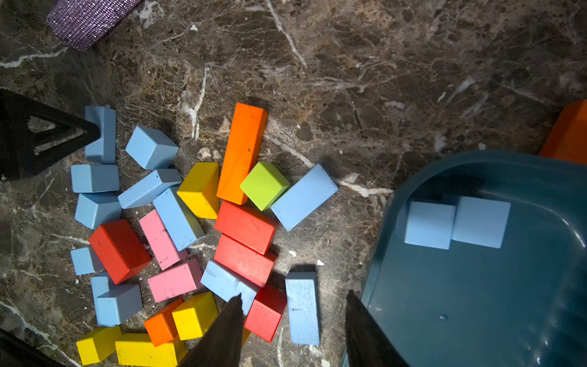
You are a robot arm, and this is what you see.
Which has fewer pixel columns between it and the image's left edge: the blue block at (x=312, y=190) or the purple glitter roll?
Answer: The purple glitter roll.
If the purple glitter roll stays put and the blue block at (x=312, y=190) is nudged sideways toward it, is the blue block at (x=312, y=190) nudged left or right?
Answer: Left.
